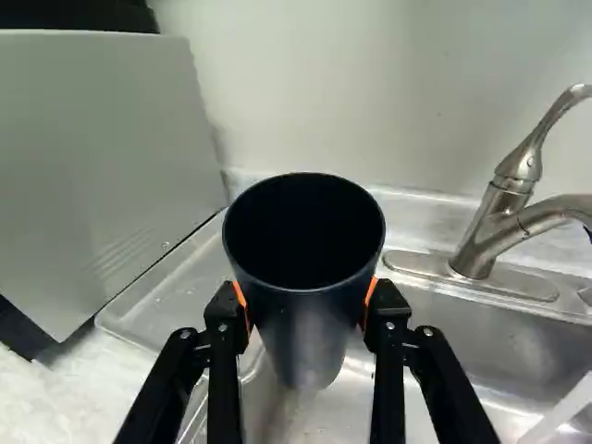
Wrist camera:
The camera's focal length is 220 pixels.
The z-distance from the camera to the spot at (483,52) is 11 inches.
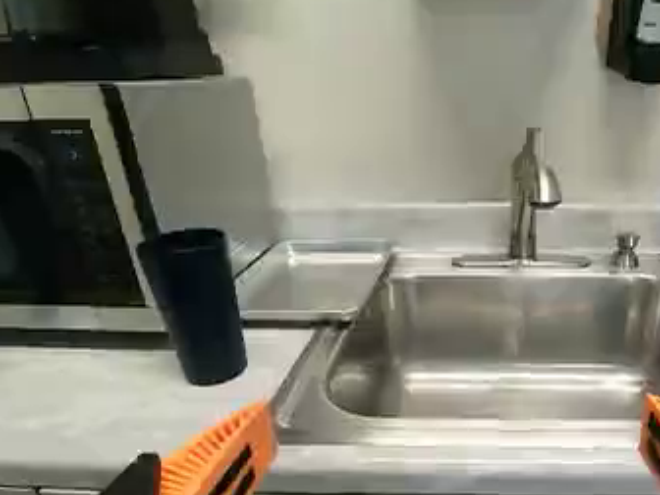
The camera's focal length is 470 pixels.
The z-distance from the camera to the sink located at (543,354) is 29 inches.
